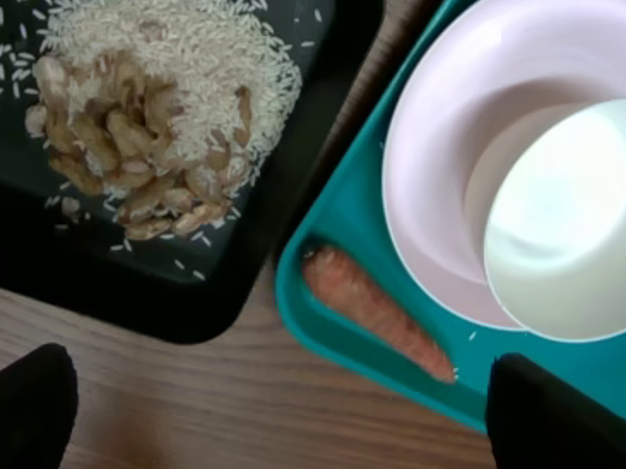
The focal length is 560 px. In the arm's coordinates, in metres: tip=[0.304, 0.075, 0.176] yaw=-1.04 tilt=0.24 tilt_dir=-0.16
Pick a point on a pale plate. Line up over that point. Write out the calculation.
Pale plate: at (584, 33)
Where the gripper would land: (225, 155)
Offset right in the picture ~ 0.174 m
Offset up in the picture ~ 0.056 m
Picture right, in the arm's axes = (cos(yaw), sin(yaw)) = (cos(-1.04), sin(-1.04)) = (0.506, -0.862)
Picture up, in the arm's axes = (-sin(yaw), cos(yaw)) = (0.862, 0.506)
Move = offset right * picture right + offset up * picture up = 0.174 * (0.506, -0.862) + 0.056 * (0.862, 0.506) = (0.136, -0.122) m
New position = tip + move = (0.304, 0.075) + (0.136, -0.122) = (0.440, -0.047) m
Length of the move = sqrt(0.136**2 + (-0.122)**2) = 0.183 m
Already lined up (within 0.02 m)? 0.183 >= 0.02, so no
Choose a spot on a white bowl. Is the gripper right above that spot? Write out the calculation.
White bowl: at (608, 209)
Where the gripper would land: (225, 155)
Offset right in the picture ~ 0.202 m
Offset up in the picture ~ -0.035 m
Picture right, in the arm's axes = (cos(yaw), sin(yaw)) = (cos(-1.04), sin(-1.04)) = (0.506, -0.862)
Picture up, in the arm's axes = (-sin(yaw), cos(yaw)) = (0.862, 0.506)
Move = offset right * picture right + offset up * picture up = 0.202 * (0.506, -0.862) + (-0.035) * (0.862, 0.506) = (0.072, -0.192) m
New position = tip + move = (0.304, 0.075) + (0.072, -0.192) = (0.376, -0.117) m
Length of the move = sqrt(0.072**2 + (-0.192)**2) = 0.205 m
Lined up (within 0.02 m)? 0.205 >= 0.02, so no
